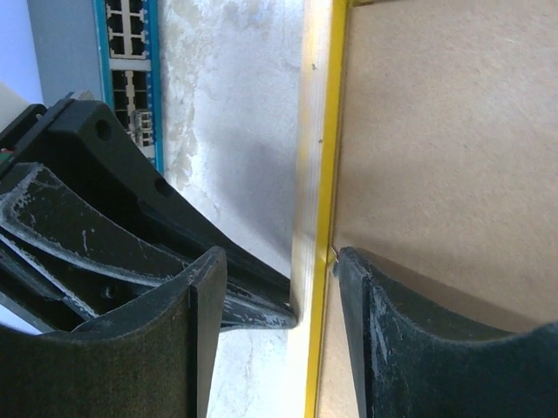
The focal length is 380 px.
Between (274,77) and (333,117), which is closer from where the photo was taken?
(333,117)

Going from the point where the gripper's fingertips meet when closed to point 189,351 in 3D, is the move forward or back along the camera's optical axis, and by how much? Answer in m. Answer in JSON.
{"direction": "back", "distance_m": 0.057}

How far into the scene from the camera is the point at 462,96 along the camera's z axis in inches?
4.24

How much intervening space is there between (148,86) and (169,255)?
0.19 metres

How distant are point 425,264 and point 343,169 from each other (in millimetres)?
47

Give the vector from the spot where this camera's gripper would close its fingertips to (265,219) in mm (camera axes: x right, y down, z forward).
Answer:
(-9, -12, 65)

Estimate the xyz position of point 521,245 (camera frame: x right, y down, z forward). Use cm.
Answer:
(6.7, 1.0, 10.2)

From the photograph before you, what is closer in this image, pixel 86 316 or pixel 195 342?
pixel 195 342

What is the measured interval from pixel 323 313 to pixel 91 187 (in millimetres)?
111

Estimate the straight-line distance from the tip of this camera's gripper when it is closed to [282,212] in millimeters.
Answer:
53

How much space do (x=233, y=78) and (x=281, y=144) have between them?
0.177 ft

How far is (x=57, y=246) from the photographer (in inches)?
4.73

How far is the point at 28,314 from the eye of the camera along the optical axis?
144mm

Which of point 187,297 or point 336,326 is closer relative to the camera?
point 187,297

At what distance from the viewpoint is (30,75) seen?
48.6 centimetres

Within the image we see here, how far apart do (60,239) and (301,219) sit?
8.8 centimetres

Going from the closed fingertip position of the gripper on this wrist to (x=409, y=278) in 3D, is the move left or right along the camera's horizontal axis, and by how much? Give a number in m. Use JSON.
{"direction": "right", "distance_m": 0.045}

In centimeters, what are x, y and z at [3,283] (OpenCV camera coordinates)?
(-9.7, 2.6, 13.3)

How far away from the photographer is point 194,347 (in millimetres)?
97

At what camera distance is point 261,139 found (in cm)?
20.3

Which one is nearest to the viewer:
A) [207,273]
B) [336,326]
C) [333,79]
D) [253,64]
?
[207,273]

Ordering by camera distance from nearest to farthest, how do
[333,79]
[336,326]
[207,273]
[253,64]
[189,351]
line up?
[189,351] → [207,273] → [333,79] → [336,326] → [253,64]

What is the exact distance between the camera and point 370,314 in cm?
9.5

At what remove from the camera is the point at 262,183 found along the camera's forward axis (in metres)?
0.21

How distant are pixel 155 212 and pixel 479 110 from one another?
0.393ft

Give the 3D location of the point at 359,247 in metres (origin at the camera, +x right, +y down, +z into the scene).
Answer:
(0.032, 0.015, 0.149)

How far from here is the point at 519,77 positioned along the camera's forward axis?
96 millimetres
